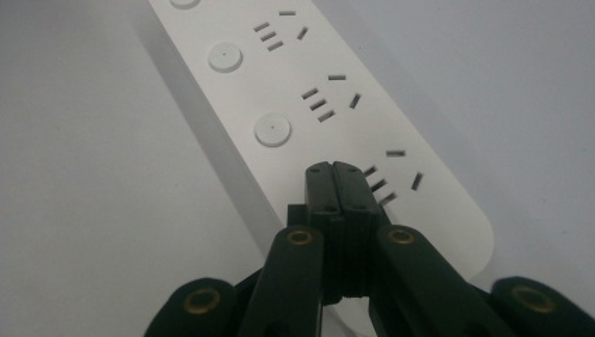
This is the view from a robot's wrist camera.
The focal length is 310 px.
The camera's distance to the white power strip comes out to 13.0 centimetres.
